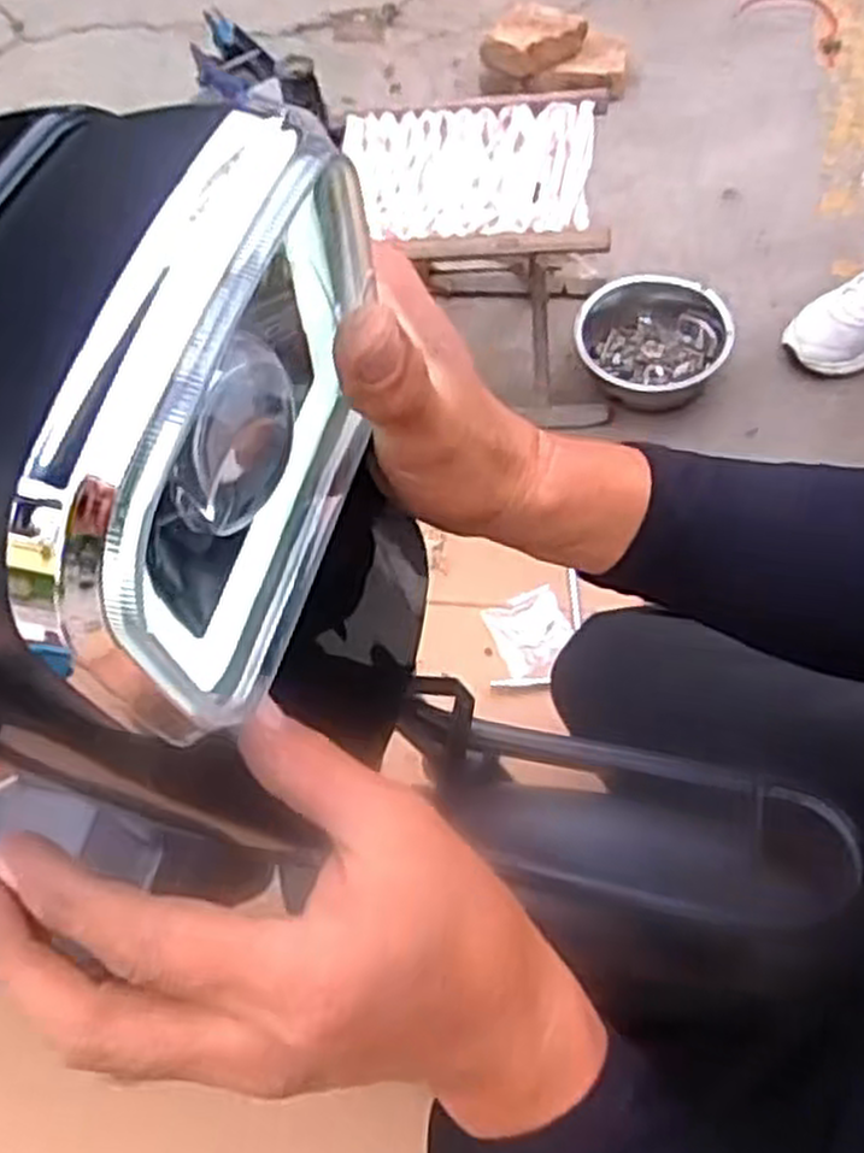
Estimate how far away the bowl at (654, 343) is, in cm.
116.8
